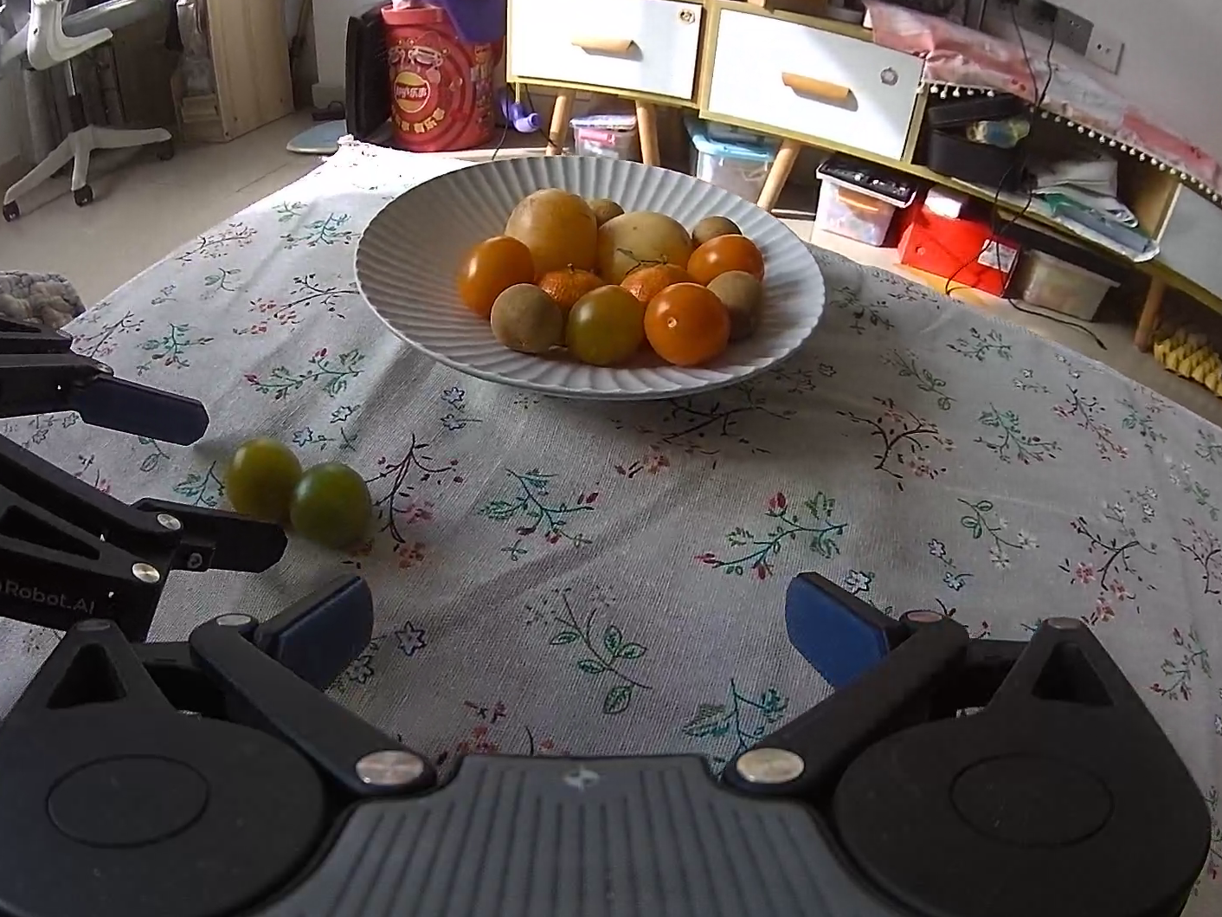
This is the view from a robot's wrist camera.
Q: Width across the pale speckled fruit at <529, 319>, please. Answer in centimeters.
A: Roughly 3 cm.
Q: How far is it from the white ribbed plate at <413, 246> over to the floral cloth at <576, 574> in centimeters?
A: Roughly 17 cm.
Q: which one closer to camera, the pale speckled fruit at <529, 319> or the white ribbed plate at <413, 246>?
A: The pale speckled fruit.
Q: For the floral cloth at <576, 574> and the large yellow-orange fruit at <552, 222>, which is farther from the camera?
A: The large yellow-orange fruit.
